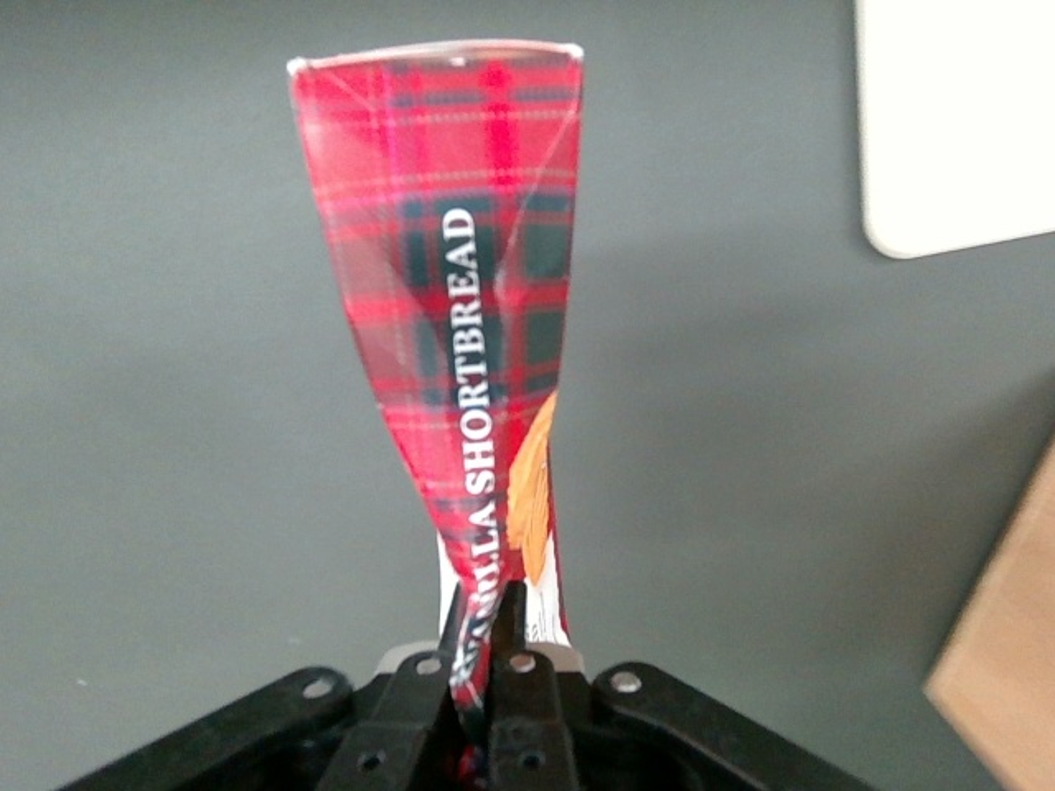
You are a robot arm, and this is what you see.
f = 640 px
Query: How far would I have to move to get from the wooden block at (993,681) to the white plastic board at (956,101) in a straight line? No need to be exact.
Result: approximately 47 cm
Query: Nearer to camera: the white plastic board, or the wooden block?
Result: the white plastic board
